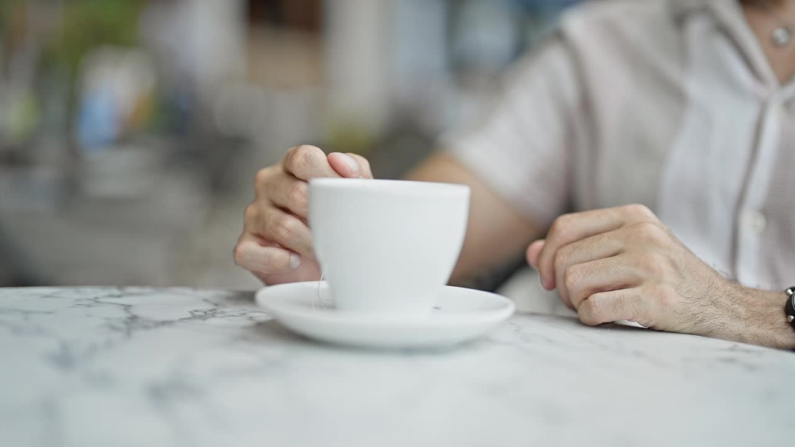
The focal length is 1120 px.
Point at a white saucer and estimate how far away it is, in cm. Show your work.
Position in the image: (385, 328)
Opposite edges: (258, 302), (507, 319)
Size in the image = sqrt((507 - 258)^2 + (319 - 302)^2) = 250 px
True size ≈ 14.7 cm
Depth = focal length * true size / size in the image = 1120 * 14.7 / 250 = 65.9 cm
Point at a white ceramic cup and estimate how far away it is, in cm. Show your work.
Position in the image: (387, 240)
Opposite edges: (312, 237), (462, 243)
Size in the image = sqrt((462 - 312)^2 + (243 - 237)^2) = 150 px
True size ≈ 9.0 cm
Depth = focal length * true size / size in the image = 1120 * 9.0 / 150 = 67.2 cm
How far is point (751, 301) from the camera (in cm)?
85.1
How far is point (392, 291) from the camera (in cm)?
68.3
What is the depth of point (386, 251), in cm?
66.9
